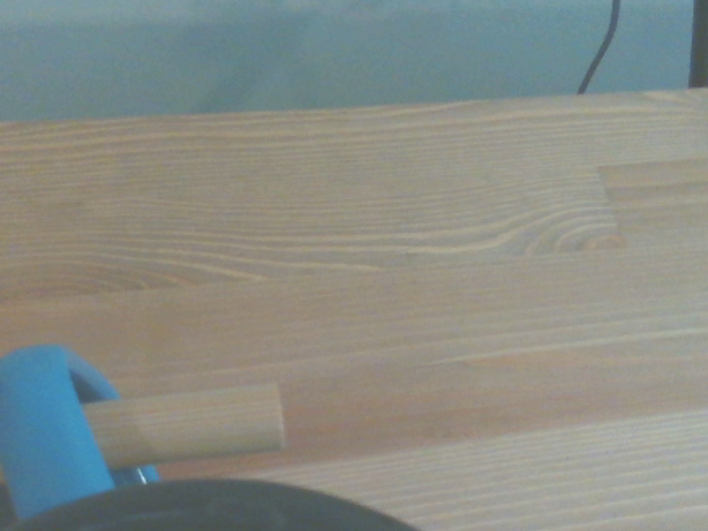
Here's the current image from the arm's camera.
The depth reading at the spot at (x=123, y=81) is 87.4 centimetres.
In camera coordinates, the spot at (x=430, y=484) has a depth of 39.1 centimetres.
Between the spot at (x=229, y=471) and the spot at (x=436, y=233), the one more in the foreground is the spot at (x=229, y=471).
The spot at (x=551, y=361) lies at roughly 43.0 centimetres from the camera.
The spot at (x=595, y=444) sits 41.5 centimetres from the camera.
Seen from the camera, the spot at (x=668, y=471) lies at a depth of 41.5 centimetres.
